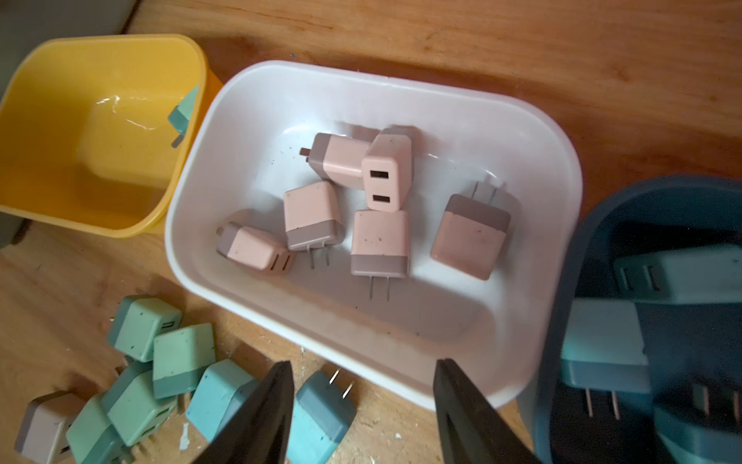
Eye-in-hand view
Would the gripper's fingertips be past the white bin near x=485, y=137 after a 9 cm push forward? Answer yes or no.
no
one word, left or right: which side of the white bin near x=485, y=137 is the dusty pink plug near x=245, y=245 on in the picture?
left
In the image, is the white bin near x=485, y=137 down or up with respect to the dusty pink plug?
up
